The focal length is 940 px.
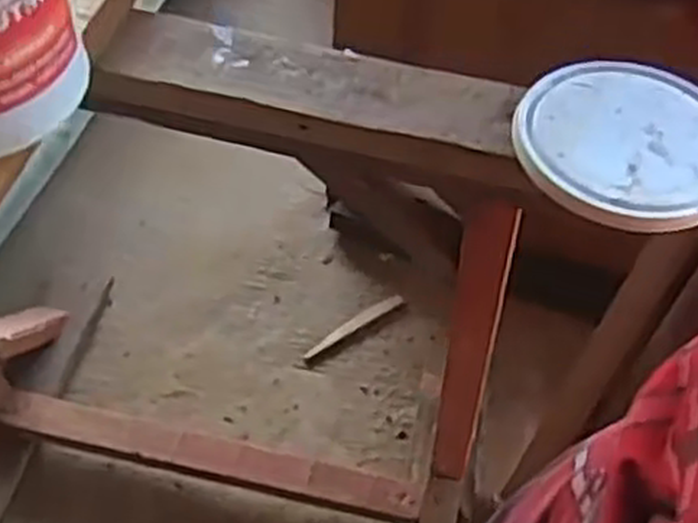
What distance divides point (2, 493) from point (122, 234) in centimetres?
50.3

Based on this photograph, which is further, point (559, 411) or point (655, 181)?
point (559, 411)

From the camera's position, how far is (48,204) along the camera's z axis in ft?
5.486

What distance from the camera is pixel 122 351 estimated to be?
157.6 cm

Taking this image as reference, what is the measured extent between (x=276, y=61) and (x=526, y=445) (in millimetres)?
940

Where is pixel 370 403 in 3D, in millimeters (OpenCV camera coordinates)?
(35, 230, 1528)

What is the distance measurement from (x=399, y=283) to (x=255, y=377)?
302mm

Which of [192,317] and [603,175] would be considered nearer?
[603,175]

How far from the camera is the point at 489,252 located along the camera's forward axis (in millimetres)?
874

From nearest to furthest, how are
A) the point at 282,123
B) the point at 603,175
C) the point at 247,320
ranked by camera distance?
1. the point at 603,175
2. the point at 282,123
3. the point at 247,320

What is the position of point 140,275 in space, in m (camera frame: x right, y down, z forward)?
(-0.366, 0.024, 1.665)

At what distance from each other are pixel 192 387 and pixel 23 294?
321mm

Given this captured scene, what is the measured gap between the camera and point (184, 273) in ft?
5.529

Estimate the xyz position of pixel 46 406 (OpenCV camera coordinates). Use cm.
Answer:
(-45.4, 21.8, 143.0)

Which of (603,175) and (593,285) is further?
(593,285)

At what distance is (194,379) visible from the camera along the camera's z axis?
5.120 feet

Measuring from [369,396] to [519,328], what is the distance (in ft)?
0.925

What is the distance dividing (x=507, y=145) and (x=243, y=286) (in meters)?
1.015

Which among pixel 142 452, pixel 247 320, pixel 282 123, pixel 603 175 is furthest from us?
pixel 247 320

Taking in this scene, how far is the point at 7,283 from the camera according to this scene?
5.118 feet

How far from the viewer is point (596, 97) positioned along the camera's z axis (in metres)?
0.738

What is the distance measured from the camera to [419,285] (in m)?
1.648

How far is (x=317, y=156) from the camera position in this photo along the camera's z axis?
772 mm
